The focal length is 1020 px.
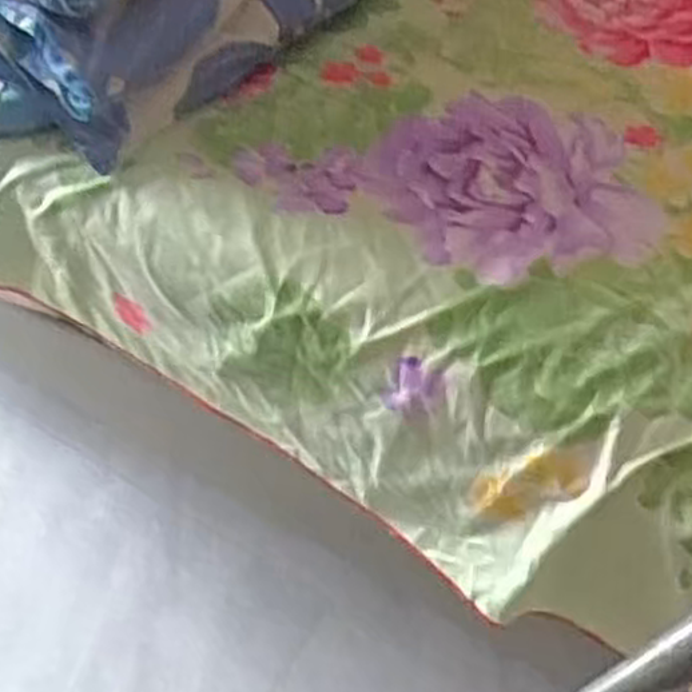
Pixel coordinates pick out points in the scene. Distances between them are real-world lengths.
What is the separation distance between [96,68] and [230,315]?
0.22 m

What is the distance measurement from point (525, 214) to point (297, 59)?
271mm

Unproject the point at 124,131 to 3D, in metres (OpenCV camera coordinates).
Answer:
(-0.185, -0.182, 0.862)

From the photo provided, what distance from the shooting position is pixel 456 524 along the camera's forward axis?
84.0cm

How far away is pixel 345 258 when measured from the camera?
801 mm

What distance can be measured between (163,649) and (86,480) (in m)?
0.22

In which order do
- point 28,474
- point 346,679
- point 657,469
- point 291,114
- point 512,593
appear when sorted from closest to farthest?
point 657,469 < point 512,593 < point 291,114 < point 346,679 < point 28,474

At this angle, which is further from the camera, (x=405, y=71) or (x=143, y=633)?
(x=143, y=633)

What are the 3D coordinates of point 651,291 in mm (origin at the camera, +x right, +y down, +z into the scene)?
(245, -43, 803)

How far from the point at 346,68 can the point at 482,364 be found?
0.35 m

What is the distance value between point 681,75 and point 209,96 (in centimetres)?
46.7

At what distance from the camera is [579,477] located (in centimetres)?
74.7

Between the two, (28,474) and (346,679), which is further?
(28,474)

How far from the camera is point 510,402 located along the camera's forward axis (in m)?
0.75

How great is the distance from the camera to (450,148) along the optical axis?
0.90 meters

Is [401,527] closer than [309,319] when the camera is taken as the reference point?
No

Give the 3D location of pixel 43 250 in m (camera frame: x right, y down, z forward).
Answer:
(-0.264, -0.086, 0.917)

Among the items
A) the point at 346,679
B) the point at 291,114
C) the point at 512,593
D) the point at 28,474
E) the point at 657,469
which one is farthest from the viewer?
the point at 28,474

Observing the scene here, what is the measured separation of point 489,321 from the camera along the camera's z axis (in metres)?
0.78

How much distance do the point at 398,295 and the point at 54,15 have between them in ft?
1.12

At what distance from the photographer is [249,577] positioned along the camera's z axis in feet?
3.81

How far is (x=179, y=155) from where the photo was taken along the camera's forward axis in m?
0.87

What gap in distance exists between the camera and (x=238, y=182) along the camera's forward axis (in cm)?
85.1
